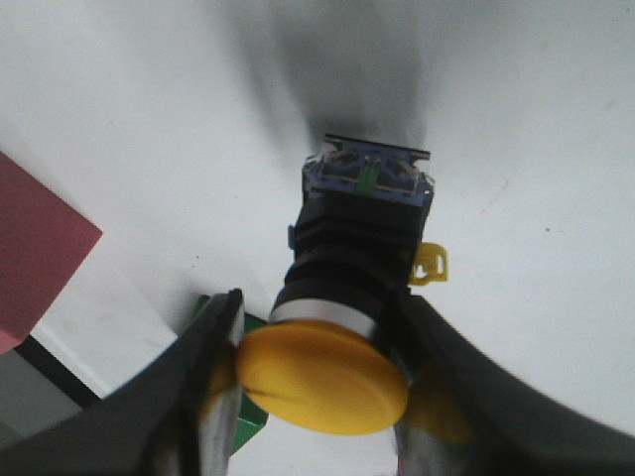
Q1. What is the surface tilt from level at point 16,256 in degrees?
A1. 90°.

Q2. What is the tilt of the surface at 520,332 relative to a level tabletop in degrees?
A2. 0°.

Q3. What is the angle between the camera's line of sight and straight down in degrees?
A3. 47°.

